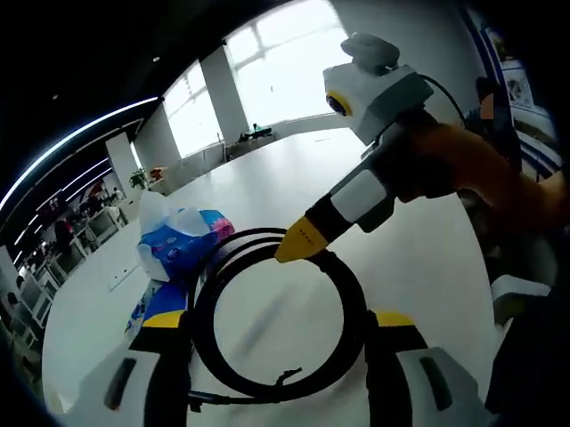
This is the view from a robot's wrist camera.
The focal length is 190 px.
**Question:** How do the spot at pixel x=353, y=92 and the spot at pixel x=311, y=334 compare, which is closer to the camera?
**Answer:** Going with the spot at pixel x=353, y=92.

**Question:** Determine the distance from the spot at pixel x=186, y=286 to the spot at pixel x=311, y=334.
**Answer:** Roughly 165 mm.

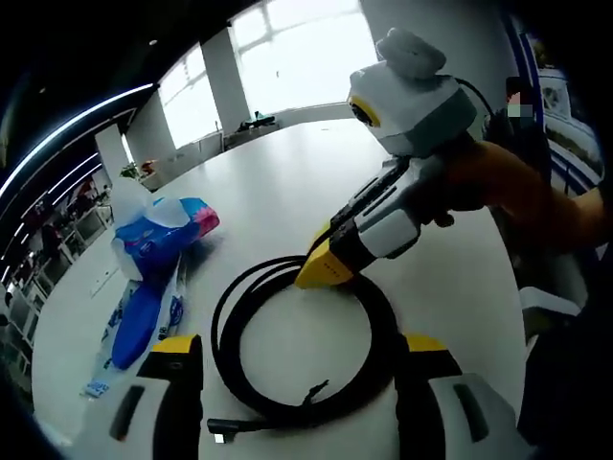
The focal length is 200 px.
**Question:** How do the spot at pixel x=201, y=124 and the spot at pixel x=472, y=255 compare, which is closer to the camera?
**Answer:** Going with the spot at pixel x=472, y=255.

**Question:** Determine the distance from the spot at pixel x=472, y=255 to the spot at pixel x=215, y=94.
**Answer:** Roughly 3249 mm.

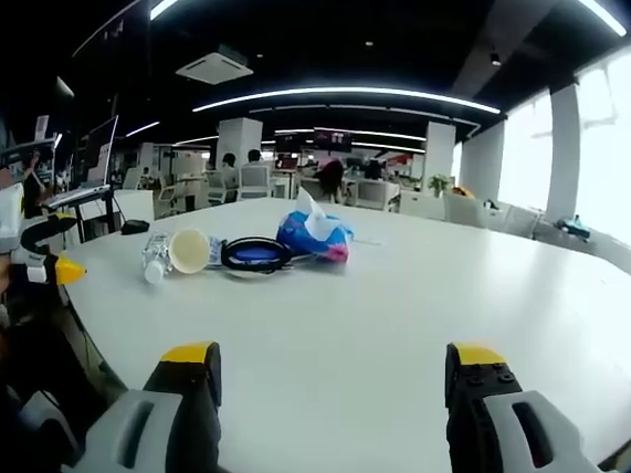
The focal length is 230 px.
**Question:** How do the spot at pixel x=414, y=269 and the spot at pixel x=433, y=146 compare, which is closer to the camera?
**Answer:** Going with the spot at pixel x=414, y=269.

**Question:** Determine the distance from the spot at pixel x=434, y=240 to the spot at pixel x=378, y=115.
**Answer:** Roughly 4862 mm.

